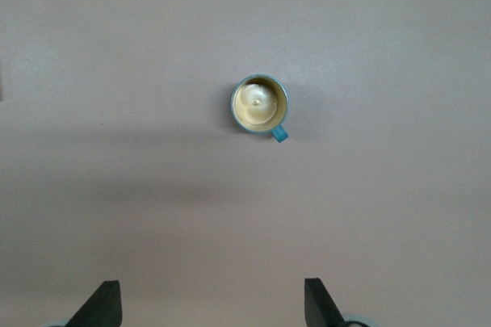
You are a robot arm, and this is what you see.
### How much farther forward along the gripper's axis is the cup at (258, 106) than the fingertips?
38.8 centimetres.

### Across and up/down, how far is the cup at (258, 106) from where the TCP is pointing?
Right by 5.6 centimetres; up by 12.4 centimetres.

